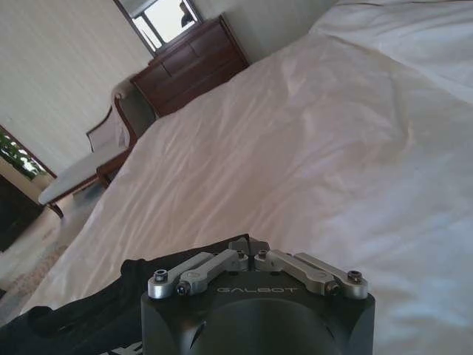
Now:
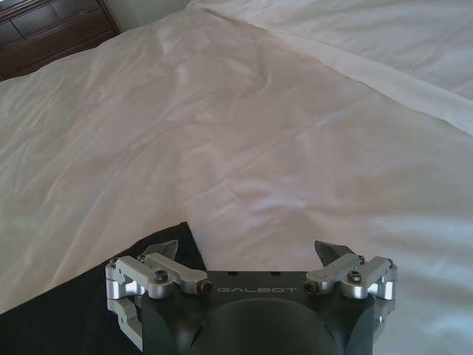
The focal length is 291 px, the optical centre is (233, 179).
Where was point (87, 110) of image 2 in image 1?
[222, 158]
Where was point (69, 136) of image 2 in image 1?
[208, 186]
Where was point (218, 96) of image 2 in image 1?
[349, 152]
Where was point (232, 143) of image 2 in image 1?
[367, 219]
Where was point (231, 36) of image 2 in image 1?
[361, 71]
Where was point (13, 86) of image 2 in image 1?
[164, 126]
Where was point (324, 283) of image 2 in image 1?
moved
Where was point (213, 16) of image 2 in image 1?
[340, 45]
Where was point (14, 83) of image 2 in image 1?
[165, 122]
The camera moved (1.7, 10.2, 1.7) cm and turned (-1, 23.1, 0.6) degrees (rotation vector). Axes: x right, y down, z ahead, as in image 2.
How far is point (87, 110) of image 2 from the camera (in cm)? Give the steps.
Same point in image 1: (222, 158)
Lens distortion: small
With the camera's turn undone = (222, 158) rotated by (1, -23.1, -0.6) degrees = (95, 151)
Shift in y = 151 − 110 = 41 px
Pixels from centre = 151 − 179 = -28 px
Depth = (focal length × move down − pixels from centre × move ahead) ÷ shift = (291 × 10.2 − (-28) × 1.7) ÷ 41 = (2968.2 − (-47.6)) ÷ 41 = 3015.8 ÷ 41 = 73.6 cm
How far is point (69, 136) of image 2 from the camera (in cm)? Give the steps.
Same point in image 1: (208, 186)
Lens distortion: small
With the camera's turn undone = (208, 186) rotated by (1, -23.1, -0.6) degrees = (78, 182)
Shift in y = 182 − 136 = 46 px
Pixels from centre = 182 − 179 = 3 px
Depth = (focal length × move down − pixels from centre × move ahead) ÷ shift = (291 × 10.2 − 3 × 1.7) ÷ 46 = (2968.2 − 5.1) ÷ 46 = 2963.1 ÷ 46 = 64.4 cm
